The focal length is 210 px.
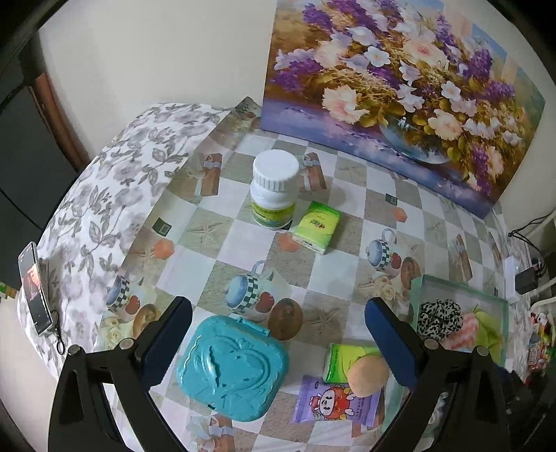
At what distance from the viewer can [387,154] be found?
1.171ft

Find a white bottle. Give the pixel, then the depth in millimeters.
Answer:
(275,188), 220 millimeters

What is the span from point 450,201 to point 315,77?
0.395 meters

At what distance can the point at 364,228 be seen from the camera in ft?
1.014

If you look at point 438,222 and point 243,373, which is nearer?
point 243,373

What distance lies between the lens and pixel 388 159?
0.363m

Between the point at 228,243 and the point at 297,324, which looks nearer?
the point at 297,324

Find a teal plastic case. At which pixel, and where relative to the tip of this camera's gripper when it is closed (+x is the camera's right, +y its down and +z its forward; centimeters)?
(233, 365), offset (-3.3, 6.3, 1.1)

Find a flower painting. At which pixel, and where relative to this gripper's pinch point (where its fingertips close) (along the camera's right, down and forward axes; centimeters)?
(400,87), offset (21.4, -29.8, 12.3)

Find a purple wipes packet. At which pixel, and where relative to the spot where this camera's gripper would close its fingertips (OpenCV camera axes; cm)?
(334, 403), offset (6.5, 15.2, 5.2)

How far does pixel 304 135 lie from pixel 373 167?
0.491ft

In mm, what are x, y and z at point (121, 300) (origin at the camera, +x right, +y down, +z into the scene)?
(-207, 82, 219)

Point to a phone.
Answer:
(33,289)

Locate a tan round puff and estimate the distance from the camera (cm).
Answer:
(368, 376), 18.1 cm

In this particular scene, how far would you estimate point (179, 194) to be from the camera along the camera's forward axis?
0.298 metres

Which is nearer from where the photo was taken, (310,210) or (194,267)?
(194,267)

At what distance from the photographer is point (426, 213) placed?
33.2 cm

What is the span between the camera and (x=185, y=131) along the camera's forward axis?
0.397 m

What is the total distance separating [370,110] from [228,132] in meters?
0.274

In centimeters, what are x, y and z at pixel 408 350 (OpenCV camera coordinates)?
(5.1, 4.3, 6.3)

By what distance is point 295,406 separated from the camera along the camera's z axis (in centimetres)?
19.5

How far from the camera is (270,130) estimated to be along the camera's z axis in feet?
1.314

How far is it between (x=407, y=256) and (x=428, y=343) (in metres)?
0.271
